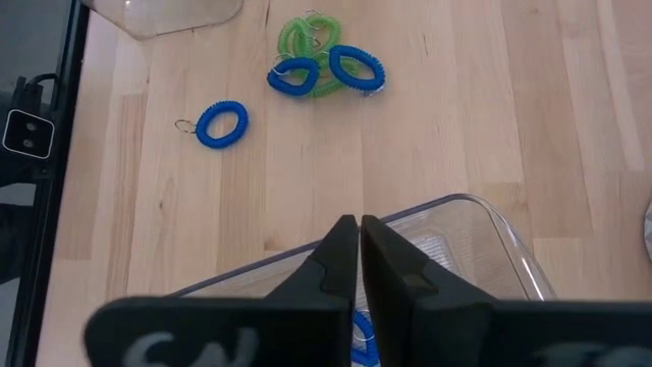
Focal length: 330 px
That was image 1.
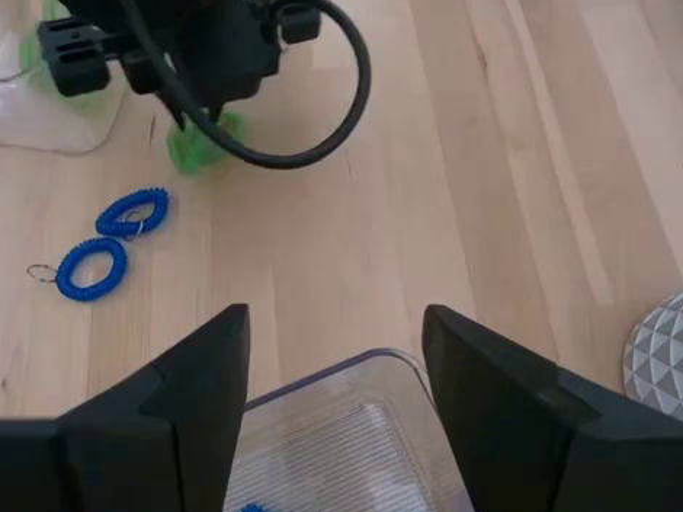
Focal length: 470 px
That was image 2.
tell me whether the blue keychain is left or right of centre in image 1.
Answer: left
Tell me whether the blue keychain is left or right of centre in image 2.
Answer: left
